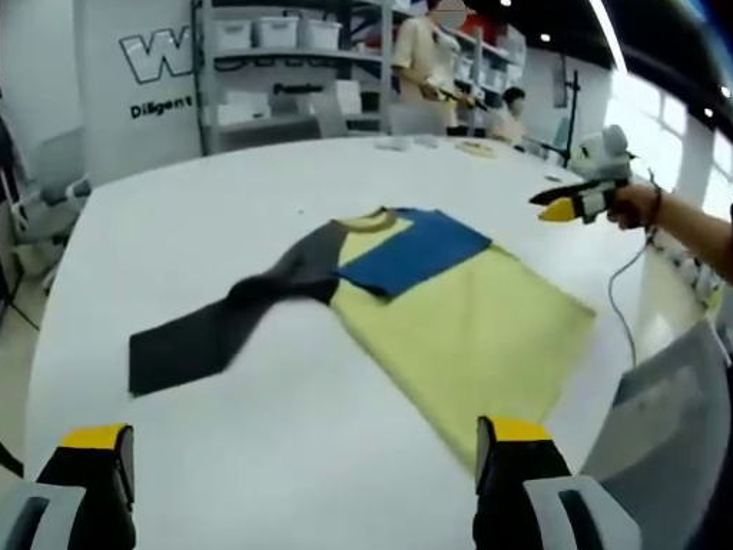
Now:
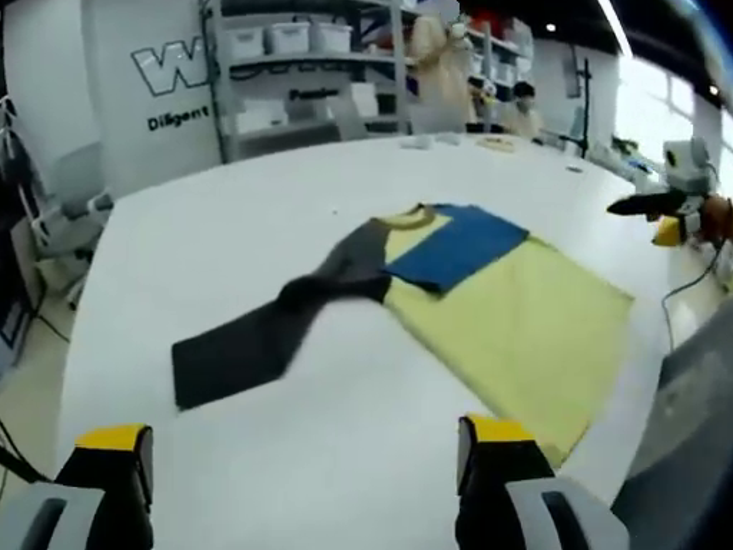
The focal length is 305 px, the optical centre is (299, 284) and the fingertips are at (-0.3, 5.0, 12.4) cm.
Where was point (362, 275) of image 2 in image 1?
[313, 277]
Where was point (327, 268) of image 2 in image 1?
[278, 268]
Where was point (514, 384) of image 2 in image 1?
[454, 392]
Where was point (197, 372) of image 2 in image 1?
[151, 363]
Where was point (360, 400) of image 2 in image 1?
[297, 397]
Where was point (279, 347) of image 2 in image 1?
[226, 342]
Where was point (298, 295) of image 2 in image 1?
[247, 294]
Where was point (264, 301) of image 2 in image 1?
[216, 298]
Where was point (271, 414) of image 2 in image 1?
[214, 405]
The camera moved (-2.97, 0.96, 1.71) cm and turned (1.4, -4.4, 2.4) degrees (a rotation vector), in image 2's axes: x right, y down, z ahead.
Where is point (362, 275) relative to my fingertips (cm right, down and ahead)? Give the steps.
Same point in image 1: (313, 277)
Lens distortion: small
Without the rotation = (313, 277) rotated by (-1.4, 4.4, -2.4) degrees = (336, 283)
Shift in x = 336 - 362 = -26 px
Pixels from centre = 336 - 299 = 37 px
Depth = (focal length × move right - pixels from centre × move ahead) / shift = (305 × (-2.97) - 37 × 1.71) / (-26) = (-905.85 - 63.27) / (-26) = -969.12 / (-26) = 37.3 cm
Right of the camera ≈ 7.9 cm
Down from the camera ≈ -1.1 cm
From the fingertips = (right, down, depth) - fingertips = (7.9, -1.1, 37.3) - (-0.3, 5.0, 12.4) = (8.2, -6.1, 24.9) cm
Between the fingers? no
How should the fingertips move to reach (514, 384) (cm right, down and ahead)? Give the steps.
Same point in image 1: (454, 392)
Lens distortion: too large to triangulate
Depth by eye ≈ 22.1 cm
Right of the camera ≈ 20.2 cm
Down from the camera ≈ 9.4 cm
From the fingertips = (right, down, depth) - fingertips = (20.2, 9.4, 22.1) - (-0.3, 5.0, 12.4) = (20.5, 4.4, 9.7) cm
Between the fingers? no
